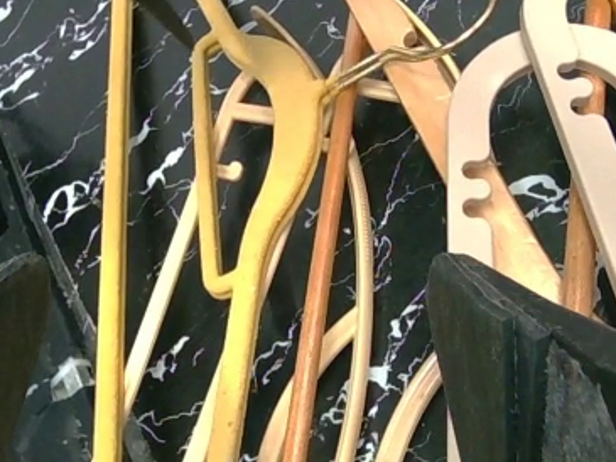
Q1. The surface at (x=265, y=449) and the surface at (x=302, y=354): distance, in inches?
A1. 1.9 inches

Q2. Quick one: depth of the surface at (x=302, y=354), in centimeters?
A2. 25.9 centimeters

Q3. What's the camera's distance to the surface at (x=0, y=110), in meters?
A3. 0.462 meters

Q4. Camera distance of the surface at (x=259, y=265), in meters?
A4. 0.274 meters

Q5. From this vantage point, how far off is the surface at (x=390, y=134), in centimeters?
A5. 31.5 centimeters

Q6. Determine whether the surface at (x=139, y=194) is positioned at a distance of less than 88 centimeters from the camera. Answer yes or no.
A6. yes

